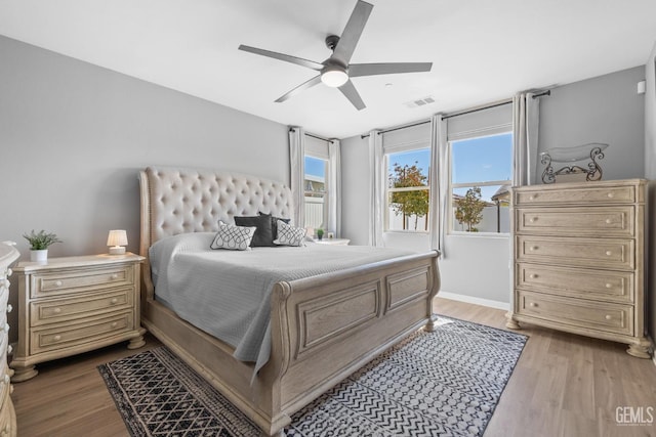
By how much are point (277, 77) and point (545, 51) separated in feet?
8.60

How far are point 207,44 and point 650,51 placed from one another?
160 inches

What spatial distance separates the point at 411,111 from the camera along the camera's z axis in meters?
4.26

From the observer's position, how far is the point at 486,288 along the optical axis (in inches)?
158

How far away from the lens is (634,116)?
3.01 m

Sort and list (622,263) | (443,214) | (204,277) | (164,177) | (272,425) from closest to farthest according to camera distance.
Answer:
(272,425) < (204,277) < (622,263) < (164,177) < (443,214)

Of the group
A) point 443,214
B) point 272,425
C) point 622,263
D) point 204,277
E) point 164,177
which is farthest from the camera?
point 443,214

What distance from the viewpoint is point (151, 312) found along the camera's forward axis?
2.85 metres

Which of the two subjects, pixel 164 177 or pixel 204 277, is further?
pixel 164 177

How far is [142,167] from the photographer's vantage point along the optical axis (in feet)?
10.7

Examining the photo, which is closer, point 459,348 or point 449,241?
point 459,348

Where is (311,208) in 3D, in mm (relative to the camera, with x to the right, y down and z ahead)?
(-322, -195, 5547)

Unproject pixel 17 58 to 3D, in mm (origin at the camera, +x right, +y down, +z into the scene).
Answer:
(-2682, -1383, 2523)

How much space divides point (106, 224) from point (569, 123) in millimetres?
5233

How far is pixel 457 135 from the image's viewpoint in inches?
168

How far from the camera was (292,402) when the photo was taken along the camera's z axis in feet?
5.35

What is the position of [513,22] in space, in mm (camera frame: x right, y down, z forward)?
(1449, -1542, 2285)

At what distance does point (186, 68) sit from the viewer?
9.82ft

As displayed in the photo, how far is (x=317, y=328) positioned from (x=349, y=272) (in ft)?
1.32

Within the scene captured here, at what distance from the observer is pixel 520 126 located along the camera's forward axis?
141 inches

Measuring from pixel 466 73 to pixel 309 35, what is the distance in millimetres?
1776

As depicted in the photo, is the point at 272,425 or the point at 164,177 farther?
the point at 164,177

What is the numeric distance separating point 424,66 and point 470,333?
2.62 m
